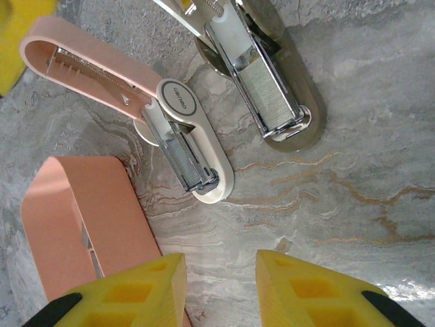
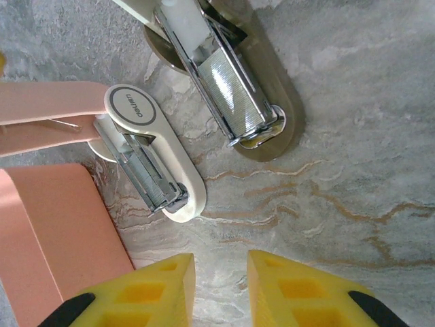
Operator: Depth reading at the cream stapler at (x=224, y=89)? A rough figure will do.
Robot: 3 inches.
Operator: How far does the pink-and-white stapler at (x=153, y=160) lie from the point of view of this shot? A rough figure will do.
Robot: 5 inches.
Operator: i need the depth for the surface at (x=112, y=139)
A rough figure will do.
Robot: 5 inches.
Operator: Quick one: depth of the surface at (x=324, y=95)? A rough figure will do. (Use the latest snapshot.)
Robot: 3 inches.
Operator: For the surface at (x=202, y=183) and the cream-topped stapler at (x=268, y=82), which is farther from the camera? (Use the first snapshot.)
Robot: The surface at (x=202, y=183).
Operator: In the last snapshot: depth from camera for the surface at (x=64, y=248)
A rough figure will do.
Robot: 6 inches.
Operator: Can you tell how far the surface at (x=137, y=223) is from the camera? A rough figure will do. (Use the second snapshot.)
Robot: 6 inches.
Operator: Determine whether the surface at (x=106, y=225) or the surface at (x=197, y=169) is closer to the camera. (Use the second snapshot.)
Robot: The surface at (x=197, y=169).
